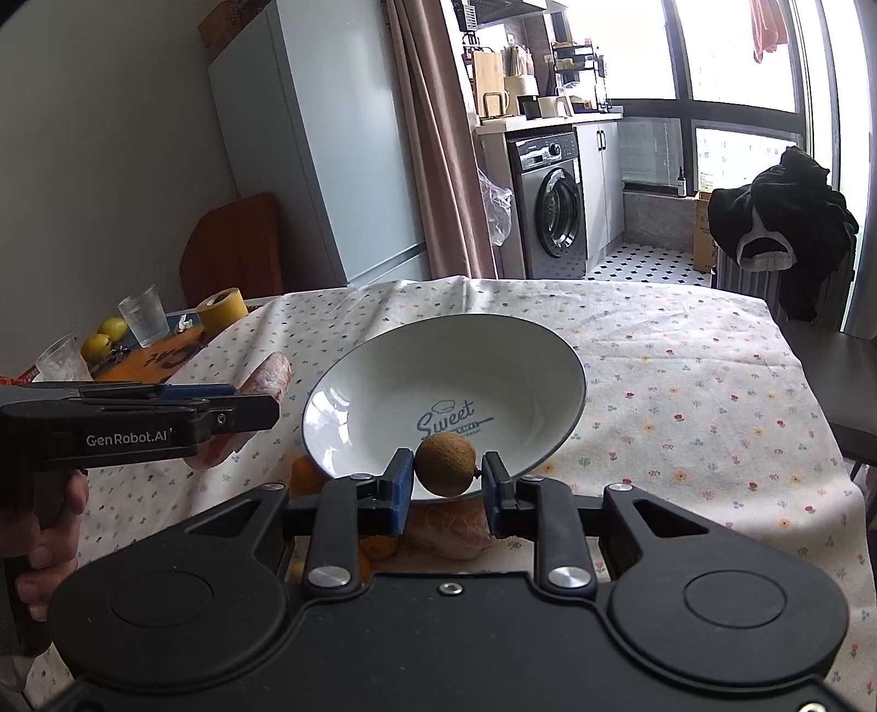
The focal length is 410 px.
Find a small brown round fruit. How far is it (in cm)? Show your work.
Position in the image: (445, 455)
Edge pixels: (445, 431), (445, 496)
Apparent span = 496 - 431 = 65 px
Actual span ≈ 2.3 cm
Depth = focal length * actual span / apparent span = 410 * 2.3 / 65 = 14.5 cm
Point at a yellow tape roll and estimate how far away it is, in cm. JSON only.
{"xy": [220, 310], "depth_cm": 55.6}
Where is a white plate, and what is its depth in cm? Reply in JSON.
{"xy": [504, 382], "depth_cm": 33.0}
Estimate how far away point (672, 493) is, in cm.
21.8
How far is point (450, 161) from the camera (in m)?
1.191
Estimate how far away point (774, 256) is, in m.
0.791
